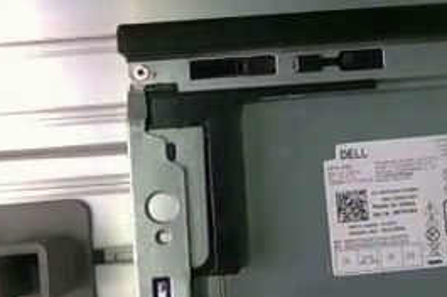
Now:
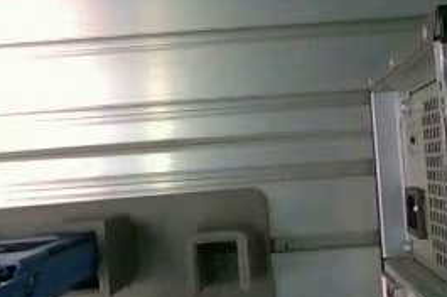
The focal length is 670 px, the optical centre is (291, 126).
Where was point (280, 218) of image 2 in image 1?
[110, 229]
